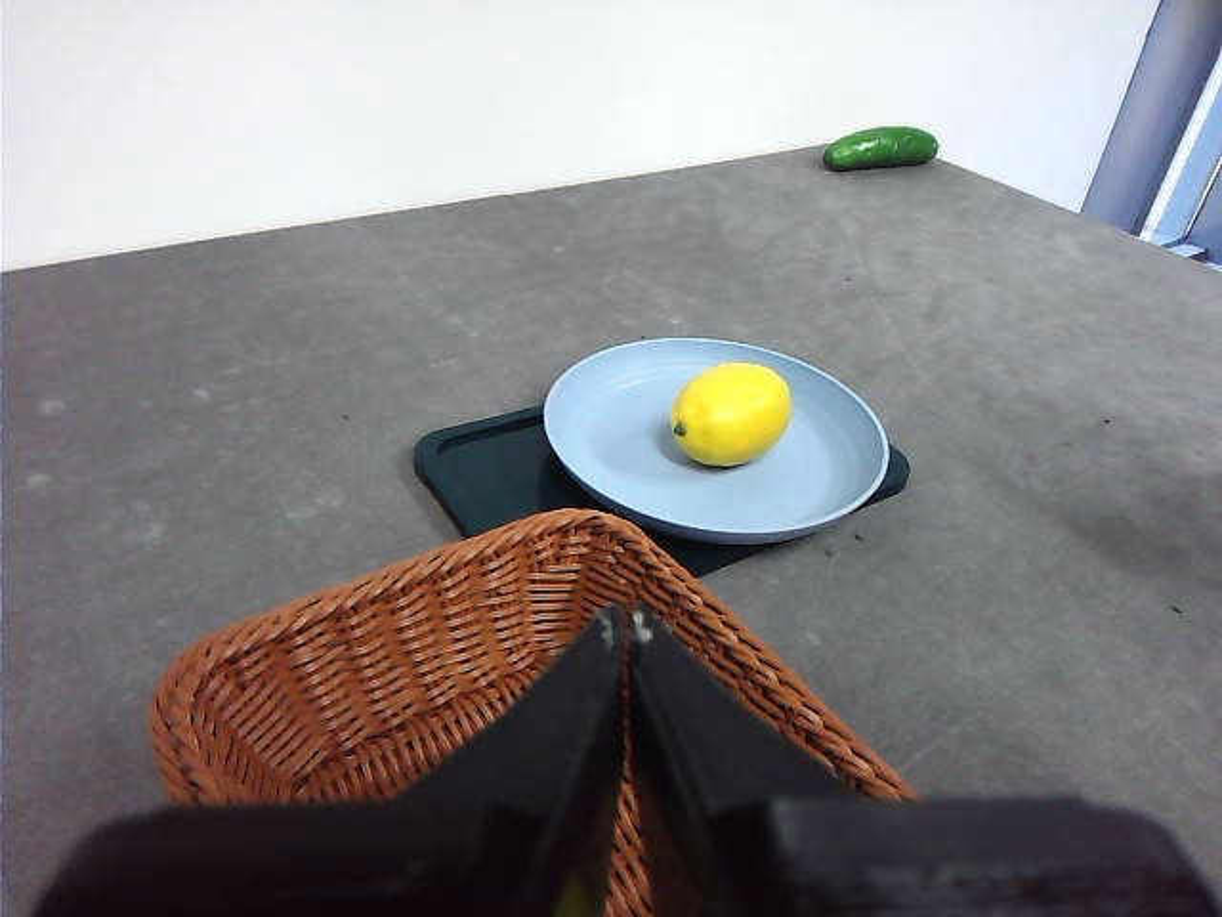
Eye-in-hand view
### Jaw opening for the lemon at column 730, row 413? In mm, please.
70 mm

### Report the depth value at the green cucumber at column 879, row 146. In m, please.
0.993 m

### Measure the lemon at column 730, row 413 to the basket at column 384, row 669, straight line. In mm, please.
241 mm

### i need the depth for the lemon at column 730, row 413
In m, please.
0.492 m

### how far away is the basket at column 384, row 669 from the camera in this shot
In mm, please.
343 mm

